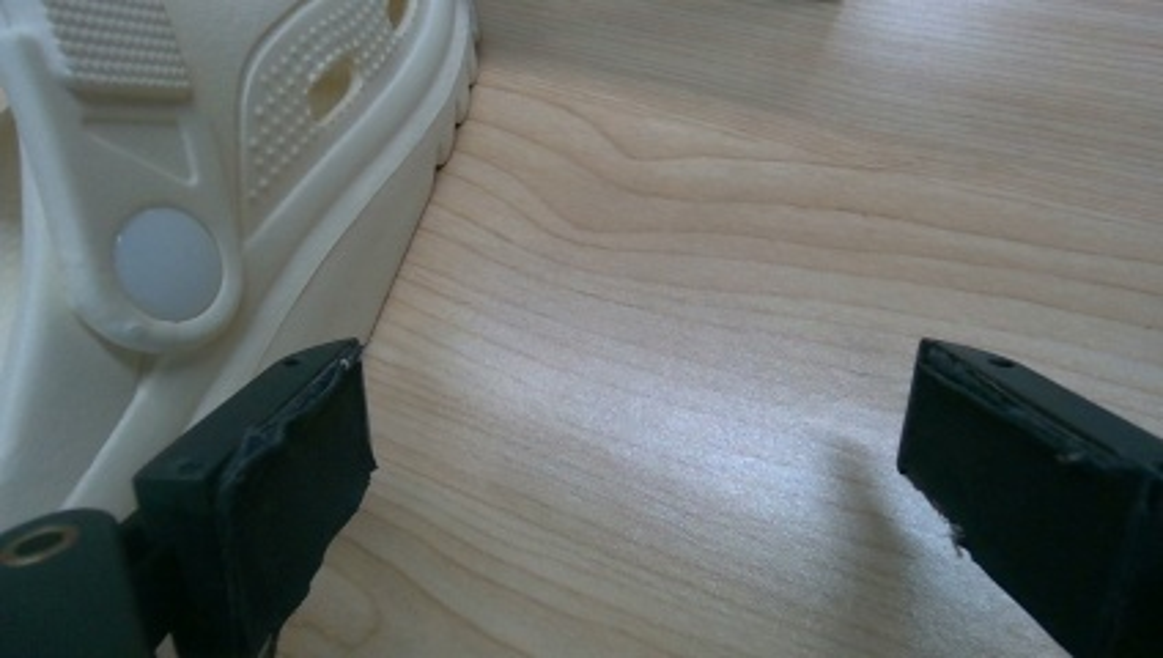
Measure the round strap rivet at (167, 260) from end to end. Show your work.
Physical span ≈ 1.7 cm
Edges: (167, 209), (167, 319)
Span in pixels = 319 - 209 = 110 px
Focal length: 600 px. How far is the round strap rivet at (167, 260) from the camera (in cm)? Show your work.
Depth = focal length · physical span / span in pixels = 600 · 1.7 / 110 = 9.3 cm
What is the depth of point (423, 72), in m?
0.153
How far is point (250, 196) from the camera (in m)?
0.112
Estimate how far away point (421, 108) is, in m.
0.152
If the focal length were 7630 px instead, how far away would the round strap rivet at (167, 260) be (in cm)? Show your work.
Depth = focal length · physical span / span in pixels = 7630 · 1.7 / 110 = 117.9 cm
